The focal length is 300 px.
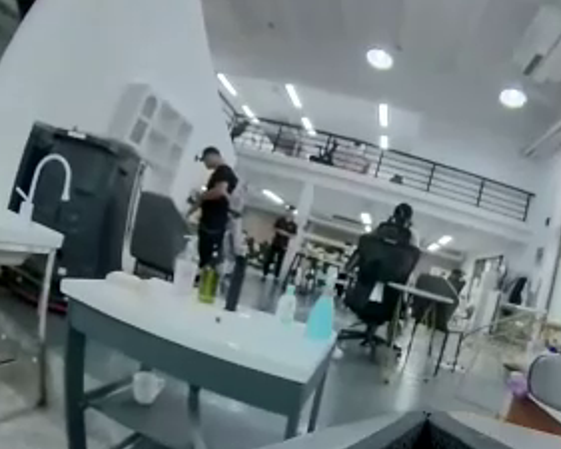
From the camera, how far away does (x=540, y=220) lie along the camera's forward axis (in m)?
4.612

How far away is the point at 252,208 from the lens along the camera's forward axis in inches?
286.08

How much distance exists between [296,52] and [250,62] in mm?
1279

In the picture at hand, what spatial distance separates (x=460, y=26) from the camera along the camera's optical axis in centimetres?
439.8

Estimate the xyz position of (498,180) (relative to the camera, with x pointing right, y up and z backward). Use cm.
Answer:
(472.7, 116.9, -559.4)

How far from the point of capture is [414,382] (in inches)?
69.86

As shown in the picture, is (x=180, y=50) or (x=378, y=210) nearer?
(x=180, y=50)

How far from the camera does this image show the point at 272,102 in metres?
8.039

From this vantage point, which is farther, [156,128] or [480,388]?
[156,128]

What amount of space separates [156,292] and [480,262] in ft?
22.989

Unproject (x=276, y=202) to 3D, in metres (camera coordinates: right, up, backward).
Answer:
(-0.095, 0.487, -7.058)

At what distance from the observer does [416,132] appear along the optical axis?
660.6cm

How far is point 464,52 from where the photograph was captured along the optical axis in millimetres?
4811

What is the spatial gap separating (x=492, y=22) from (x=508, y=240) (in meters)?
4.472

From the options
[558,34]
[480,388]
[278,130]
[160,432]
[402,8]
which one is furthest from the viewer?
[278,130]

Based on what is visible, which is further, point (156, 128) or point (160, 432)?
point (156, 128)

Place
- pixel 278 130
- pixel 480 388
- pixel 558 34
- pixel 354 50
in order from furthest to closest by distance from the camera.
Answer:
pixel 278 130 → pixel 354 50 → pixel 558 34 → pixel 480 388

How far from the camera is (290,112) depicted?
800.5 cm

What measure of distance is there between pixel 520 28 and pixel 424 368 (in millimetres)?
5478

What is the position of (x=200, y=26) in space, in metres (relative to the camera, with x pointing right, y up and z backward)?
(-1.131, 2.379, -3.708)

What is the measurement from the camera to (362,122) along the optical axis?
23.586 feet

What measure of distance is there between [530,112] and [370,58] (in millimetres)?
3575

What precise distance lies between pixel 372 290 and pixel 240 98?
7526 millimetres
